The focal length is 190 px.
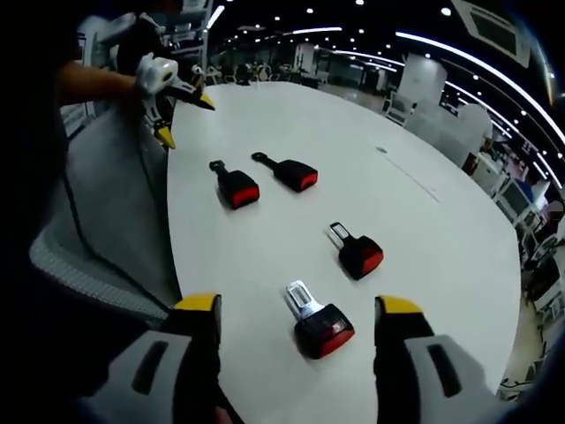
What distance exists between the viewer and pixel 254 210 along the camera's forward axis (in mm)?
284

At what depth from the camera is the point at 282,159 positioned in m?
0.402

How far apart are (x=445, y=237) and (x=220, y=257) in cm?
44.3

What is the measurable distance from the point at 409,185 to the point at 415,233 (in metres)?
0.188

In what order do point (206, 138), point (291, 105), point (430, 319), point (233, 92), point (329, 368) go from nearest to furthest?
point (329, 368) → point (430, 319) → point (206, 138) → point (291, 105) → point (233, 92)

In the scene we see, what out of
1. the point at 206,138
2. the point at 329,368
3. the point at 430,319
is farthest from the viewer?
the point at 206,138

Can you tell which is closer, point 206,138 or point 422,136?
point 206,138

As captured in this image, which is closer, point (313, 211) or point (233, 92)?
point (313, 211)

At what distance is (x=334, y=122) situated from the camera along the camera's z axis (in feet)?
2.207

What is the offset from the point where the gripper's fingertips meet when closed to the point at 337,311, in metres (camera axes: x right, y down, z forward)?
(0.044, 0.031, 0.034)

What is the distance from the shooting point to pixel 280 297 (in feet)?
0.646

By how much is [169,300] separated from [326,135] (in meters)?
0.579

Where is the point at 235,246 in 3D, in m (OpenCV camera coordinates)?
(-0.068, 0.040, 0.236)

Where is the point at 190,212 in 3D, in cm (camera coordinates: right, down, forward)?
(-15.2, -0.4, 26.4)

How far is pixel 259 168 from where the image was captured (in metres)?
0.366

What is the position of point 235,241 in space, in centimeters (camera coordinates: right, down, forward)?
(-7.0, 3.5, 24.1)

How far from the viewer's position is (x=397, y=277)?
227 millimetres

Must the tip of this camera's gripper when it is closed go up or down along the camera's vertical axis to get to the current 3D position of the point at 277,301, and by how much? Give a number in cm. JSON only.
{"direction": "down", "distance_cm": 3.4}

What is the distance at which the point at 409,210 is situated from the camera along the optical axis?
1.118 feet

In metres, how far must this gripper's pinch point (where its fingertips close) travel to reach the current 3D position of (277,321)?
0.074

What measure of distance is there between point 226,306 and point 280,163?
0.261m

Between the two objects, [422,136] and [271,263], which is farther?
[422,136]

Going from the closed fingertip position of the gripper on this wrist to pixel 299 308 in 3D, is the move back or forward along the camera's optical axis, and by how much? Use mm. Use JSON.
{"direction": "forward", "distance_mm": 62}

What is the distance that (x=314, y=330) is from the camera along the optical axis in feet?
0.477

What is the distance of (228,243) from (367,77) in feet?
17.428

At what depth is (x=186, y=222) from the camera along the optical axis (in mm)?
251
